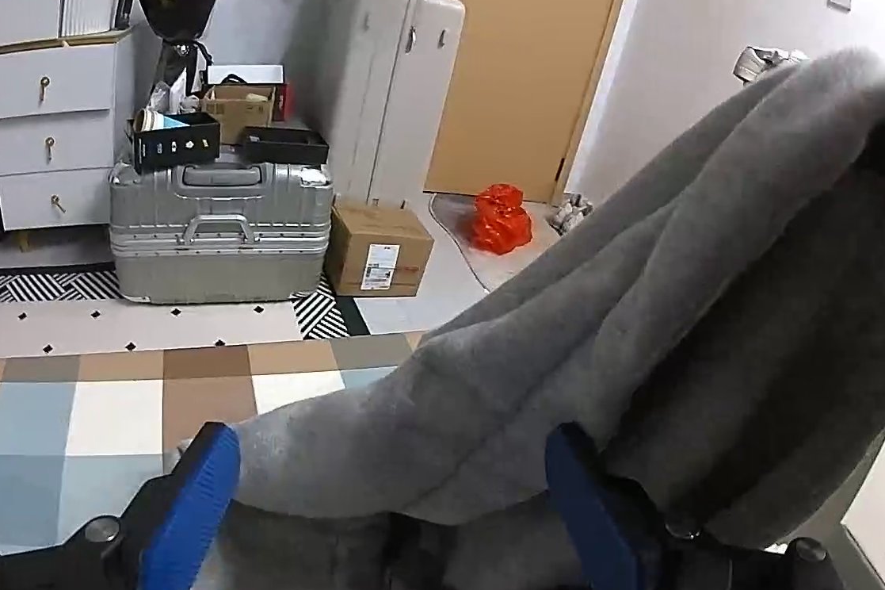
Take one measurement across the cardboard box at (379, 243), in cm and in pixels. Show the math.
Real size: about 24.6 cm
Opposite edges: (375, 296), (383, 206)
Apparent size = sqrt((383 - 375)^2 + (296 - 206)^2) = 90 px
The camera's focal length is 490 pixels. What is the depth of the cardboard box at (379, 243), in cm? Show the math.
Distance from the camera = focal length * real size / apparent size = 490 * 24.6 / 90 = 133.9 cm
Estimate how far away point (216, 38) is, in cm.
140.8
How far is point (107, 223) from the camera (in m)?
1.24
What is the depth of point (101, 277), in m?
1.10
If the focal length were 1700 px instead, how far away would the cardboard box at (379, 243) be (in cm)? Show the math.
Distance from the camera = focal length * real size / apparent size = 1700 * 24.6 / 90 = 464.7 cm
